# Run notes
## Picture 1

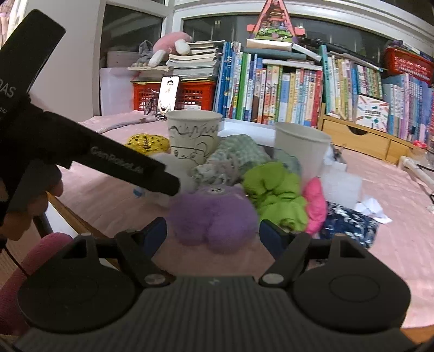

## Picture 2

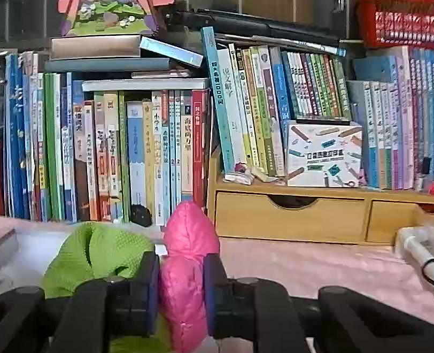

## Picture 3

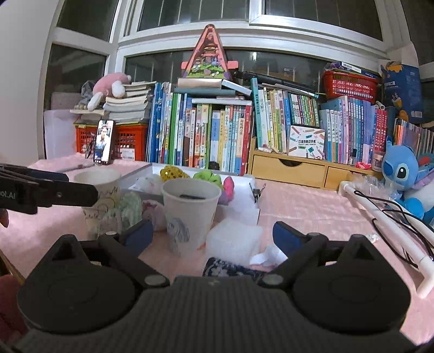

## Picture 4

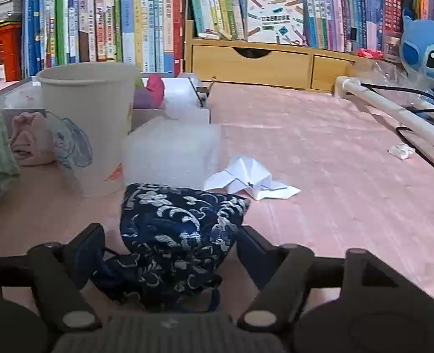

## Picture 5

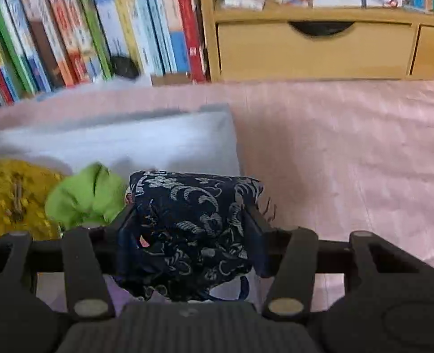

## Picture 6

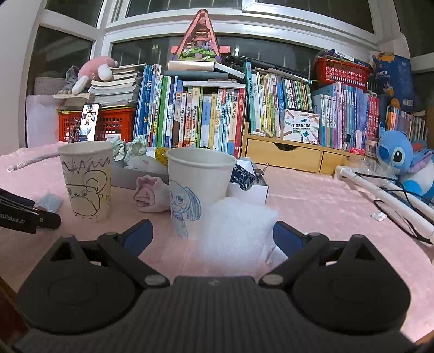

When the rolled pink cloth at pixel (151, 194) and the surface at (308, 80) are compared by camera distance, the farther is the surface at (308, 80).
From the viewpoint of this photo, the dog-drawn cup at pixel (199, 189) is 7.5 inches away.
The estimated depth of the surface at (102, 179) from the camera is 8.2 inches.
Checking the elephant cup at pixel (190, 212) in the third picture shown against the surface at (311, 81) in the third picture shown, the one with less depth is the elephant cup at pixel (190, 212) in the third picture shown.
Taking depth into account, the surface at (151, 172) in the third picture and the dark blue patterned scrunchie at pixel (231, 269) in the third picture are 17.6 inches apart.
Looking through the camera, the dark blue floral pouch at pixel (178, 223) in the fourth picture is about 5.6 inches away.
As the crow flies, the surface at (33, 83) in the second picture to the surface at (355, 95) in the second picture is 21.0 inches.
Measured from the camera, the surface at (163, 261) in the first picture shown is 6.0 inches away.
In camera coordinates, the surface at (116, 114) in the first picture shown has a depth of 29.2 inches.
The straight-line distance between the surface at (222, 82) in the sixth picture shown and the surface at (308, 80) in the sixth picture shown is 11.4 inches.
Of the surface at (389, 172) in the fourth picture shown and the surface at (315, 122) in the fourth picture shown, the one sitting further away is the surface at (315, 122) in the fourth picture shown.
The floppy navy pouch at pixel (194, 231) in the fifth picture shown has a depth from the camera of 5.5 inches.
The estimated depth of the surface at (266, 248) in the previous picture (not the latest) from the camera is 4.0 inches.
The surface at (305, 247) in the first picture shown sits 2.9 inches from the camera.
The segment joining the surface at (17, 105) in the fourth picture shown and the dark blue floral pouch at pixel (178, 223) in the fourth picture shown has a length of 11.4 inches.
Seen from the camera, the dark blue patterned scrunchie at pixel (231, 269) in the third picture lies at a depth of 7.7 inches.
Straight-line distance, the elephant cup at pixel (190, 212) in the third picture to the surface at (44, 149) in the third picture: 30.4 inches.
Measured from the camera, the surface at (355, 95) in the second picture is 24.4 inches away.
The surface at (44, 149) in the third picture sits 23.6 inches from the camera.
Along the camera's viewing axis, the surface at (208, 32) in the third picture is 25.5 inches out.
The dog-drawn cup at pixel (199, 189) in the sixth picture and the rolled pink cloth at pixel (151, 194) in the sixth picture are 3.4 inches apart.
